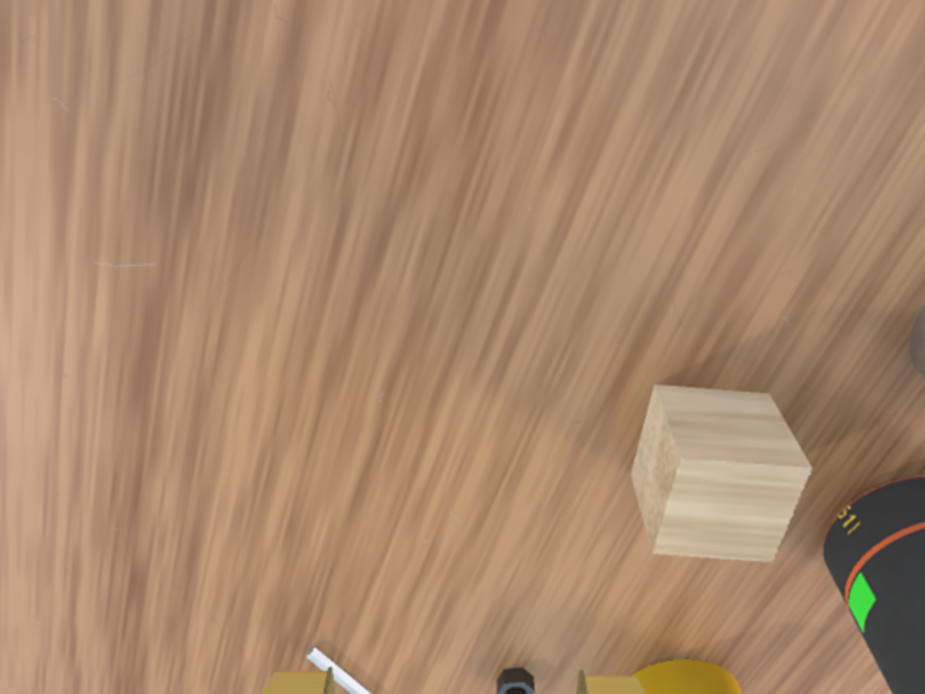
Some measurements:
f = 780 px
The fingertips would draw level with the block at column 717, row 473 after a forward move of 9.0 centimeters.
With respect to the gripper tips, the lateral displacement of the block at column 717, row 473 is 6.7 centimeters to the right.
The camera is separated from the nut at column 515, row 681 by 29.4 centimeters.
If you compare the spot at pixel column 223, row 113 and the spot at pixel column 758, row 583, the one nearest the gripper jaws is the spot at pixel column 223, row 113.
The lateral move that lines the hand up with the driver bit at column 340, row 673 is 4.6 centimeters to the left.
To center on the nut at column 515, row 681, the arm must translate right.
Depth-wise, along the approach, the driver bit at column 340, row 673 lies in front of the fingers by 12.3 centimeters.
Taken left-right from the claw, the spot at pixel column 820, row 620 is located 13.2 centimeters to the right.
